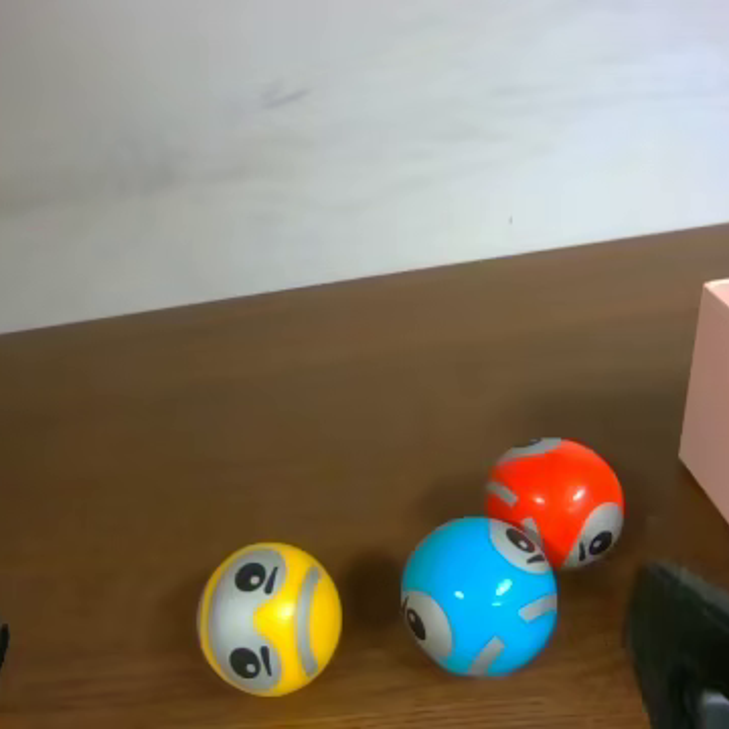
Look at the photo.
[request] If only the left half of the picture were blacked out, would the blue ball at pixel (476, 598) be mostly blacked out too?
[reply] no
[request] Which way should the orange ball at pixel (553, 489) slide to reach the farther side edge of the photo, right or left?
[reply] left
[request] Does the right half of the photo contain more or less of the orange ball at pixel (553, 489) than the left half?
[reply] more
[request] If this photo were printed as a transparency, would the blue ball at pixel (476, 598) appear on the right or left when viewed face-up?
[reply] right
